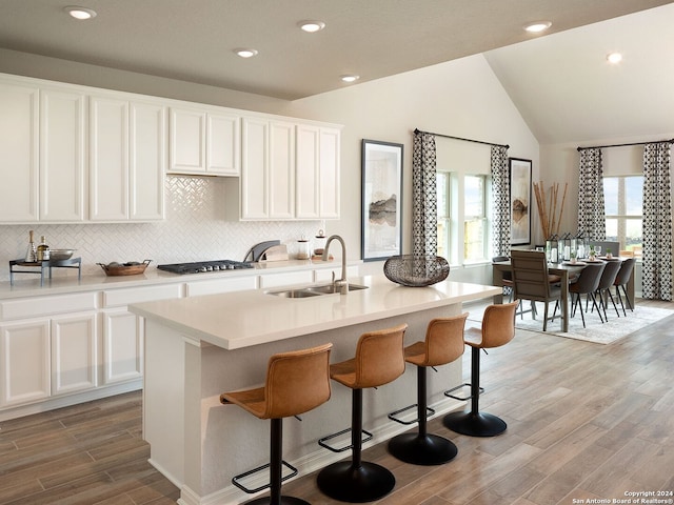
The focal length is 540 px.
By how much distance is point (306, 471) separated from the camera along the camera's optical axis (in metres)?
3.09

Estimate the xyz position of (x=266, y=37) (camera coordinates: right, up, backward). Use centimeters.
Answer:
(-51, 156, -391)

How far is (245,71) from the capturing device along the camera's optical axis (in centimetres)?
487

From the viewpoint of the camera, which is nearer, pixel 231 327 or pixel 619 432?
pixel 231 327

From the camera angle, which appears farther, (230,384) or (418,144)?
(418,144)

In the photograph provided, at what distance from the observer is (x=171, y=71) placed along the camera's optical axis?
4.87 metres

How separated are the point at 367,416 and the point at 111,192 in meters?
2.78

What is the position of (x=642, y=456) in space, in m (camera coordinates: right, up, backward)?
(1.87, -1.25, -3.30)

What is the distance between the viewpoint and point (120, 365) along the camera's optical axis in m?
4.34

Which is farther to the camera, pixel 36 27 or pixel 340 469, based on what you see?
pixel 36 27

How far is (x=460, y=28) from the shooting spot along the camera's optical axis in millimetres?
3730

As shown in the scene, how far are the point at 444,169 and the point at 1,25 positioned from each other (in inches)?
238

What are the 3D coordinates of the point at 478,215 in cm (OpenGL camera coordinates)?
(241, 64, -918)

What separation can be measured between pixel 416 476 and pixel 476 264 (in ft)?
20.6

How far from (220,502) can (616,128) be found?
918cm

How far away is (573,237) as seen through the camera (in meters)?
10.1

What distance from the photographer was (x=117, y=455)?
3.30m

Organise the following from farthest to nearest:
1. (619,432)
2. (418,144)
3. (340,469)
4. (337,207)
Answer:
(418,144)
(337,207)
(619,432)
(340,469)

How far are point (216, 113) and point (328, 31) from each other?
1711 millimetres

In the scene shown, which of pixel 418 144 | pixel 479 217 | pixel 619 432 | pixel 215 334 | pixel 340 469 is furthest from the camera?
pixel 479 217

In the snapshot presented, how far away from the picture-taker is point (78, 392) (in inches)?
163

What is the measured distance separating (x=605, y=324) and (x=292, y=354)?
5963 mm

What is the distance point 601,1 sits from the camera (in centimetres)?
322
